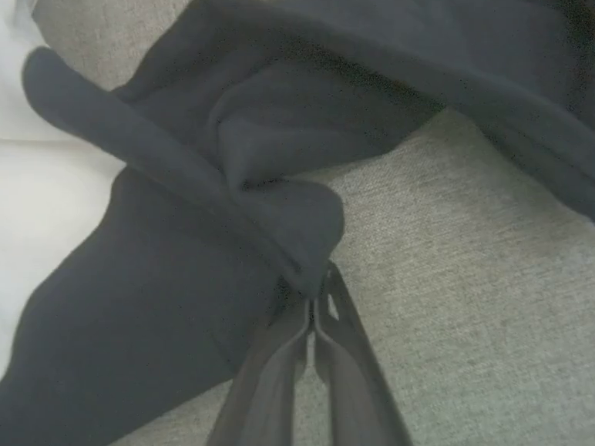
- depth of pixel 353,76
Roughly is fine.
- roughly 12 cm
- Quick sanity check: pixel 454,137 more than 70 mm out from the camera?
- yes
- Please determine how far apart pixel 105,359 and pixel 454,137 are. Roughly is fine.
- roughly 14 cm
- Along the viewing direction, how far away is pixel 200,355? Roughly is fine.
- roughly 13 cm
